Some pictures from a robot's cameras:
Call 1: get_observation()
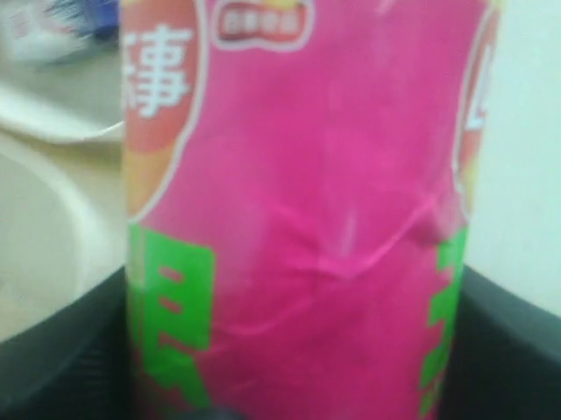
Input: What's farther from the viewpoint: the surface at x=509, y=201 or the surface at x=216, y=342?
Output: The surface at x=509, y=201
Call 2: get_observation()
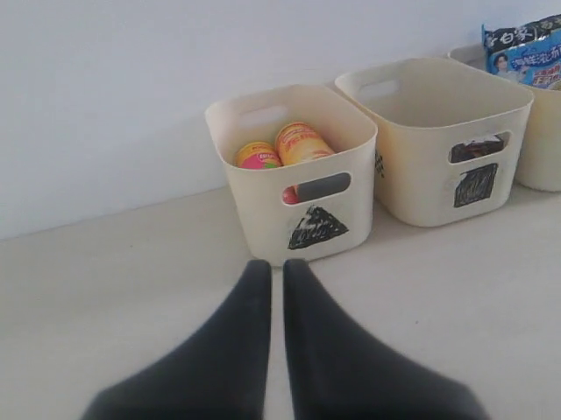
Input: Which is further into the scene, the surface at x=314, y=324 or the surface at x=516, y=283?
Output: The surface at x=516, y=283
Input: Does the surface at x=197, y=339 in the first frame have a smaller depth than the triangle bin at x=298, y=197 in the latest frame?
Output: Yes
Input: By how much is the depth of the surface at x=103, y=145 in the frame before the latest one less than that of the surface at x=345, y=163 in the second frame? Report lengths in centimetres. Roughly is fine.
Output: 22 centimetres
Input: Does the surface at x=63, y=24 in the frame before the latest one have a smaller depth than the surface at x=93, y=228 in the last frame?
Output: Yes
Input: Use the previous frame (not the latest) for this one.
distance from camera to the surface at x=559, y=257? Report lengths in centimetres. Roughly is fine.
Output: 29 centimetres
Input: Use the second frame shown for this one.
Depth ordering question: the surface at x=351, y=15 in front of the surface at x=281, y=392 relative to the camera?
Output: No
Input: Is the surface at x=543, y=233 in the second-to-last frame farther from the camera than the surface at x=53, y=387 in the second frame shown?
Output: No
